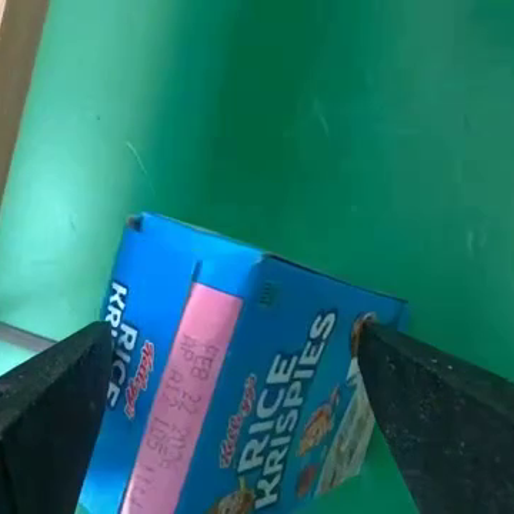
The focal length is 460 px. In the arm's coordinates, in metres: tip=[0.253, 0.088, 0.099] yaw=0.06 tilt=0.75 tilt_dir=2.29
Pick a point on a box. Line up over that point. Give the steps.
Box: at (237, 430)
Going straight down, the gripper lands at: (238, 342)
Gap right in the picture ~ 0.002 m
Gap up in the picture ~ -0.019 m
Picture right, in the arm's axes = (cos(yaw), sin(yaw)) = (cos(0.06), sin(0.06)) = (0.998, 0.060)
Picture up, in the arm's axes = (-sin(yaw), cos(yaw)) = (-0.060, 0.998)
Move = gap right * picture right + gap up * picture up = 0.002 * (0.998, 0.060) + (-0.019) * (-0.060, 0.998) = (0.003, -0.019) m
New position = tip + move = (0.253, 0.088) + (0.003, -0.019) = (0.256, 0.069) m
Distance to move = sqrt(0.003**2 + (-0.019)**2) = 0.019 m
Lined up before moving (within 0.02 m)? 0.019 < 0.02, so yes
